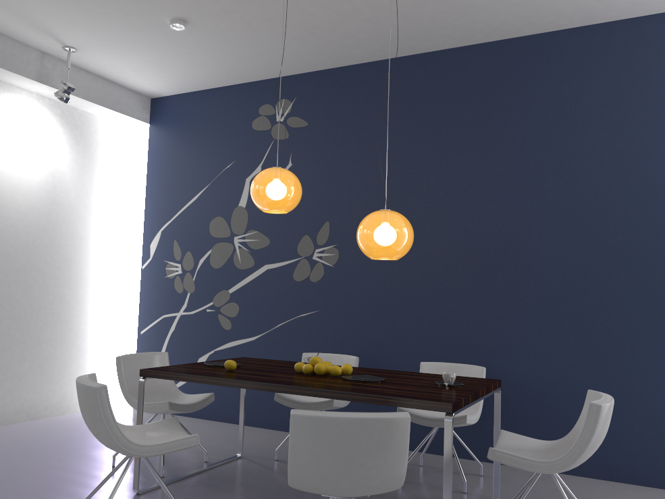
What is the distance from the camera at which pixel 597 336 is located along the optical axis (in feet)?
14.8

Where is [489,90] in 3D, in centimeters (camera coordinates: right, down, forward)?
(133, -135, 508)

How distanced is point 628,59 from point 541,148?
0.90m

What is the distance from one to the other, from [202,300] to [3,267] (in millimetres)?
1874

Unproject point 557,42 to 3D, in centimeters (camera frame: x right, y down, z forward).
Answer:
(182, -168, 485)

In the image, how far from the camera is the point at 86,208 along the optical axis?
6430 millimetres

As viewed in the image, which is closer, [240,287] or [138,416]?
[138,416]

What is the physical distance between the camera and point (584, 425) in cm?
296

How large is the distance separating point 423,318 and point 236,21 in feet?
9.59

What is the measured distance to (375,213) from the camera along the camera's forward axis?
3681 mm

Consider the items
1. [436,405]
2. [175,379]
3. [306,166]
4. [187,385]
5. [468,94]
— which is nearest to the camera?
[436,405]

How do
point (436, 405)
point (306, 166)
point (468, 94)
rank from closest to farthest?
point (436, 405) < point (468, 94) < point (306, 166)

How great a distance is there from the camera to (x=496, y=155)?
16.4ft

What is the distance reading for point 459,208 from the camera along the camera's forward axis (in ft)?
16.7

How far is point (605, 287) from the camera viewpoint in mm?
4532

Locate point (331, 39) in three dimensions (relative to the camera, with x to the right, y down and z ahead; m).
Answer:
(-0.01, -1.81, 5.17)

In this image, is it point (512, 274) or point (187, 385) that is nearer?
point (512, 274)

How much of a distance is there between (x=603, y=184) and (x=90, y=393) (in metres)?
3.86

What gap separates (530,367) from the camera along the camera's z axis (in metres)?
4.72

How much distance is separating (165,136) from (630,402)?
5264 mm

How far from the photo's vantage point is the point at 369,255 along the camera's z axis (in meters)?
3.69

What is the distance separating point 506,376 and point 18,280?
14.9ft

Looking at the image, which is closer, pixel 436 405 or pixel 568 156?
pixel 436 405
